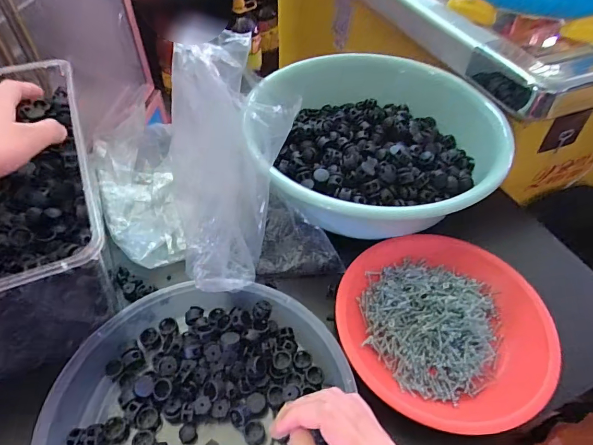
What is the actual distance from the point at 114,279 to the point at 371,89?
0.40 m

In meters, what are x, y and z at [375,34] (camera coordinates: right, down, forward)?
(0.146, -0.350, 0.764)

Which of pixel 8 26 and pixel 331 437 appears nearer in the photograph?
pixel 331 437

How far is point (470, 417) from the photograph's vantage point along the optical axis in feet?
1.08

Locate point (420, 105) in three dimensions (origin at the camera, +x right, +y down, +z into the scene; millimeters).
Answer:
(176, -166, 584)

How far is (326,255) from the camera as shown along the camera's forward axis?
0.44 m

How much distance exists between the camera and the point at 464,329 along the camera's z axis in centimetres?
37.3

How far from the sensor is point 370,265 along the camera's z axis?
43.2 centimetres

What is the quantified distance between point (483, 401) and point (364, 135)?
11.96 inches

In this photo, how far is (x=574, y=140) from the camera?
1.840 feet

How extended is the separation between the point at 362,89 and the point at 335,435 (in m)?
0.45

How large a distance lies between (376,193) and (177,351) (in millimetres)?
234

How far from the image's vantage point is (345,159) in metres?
0.43

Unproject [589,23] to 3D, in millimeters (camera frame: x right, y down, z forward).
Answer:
(403, -274, 566)

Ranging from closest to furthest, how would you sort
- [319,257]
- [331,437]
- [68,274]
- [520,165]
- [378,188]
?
[331,437] → [68,274] → [378,188] → [319,257] → [520,165]

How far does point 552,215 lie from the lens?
882mm

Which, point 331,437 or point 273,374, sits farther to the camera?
point 273,374

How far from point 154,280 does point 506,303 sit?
36.1cm

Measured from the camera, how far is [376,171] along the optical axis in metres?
0.41

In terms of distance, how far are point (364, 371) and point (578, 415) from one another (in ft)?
2.06

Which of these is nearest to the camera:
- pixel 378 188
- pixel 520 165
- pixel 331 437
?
pixel 331 437

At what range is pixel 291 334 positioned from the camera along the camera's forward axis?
0.39 meters

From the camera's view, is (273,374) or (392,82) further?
(392,82)
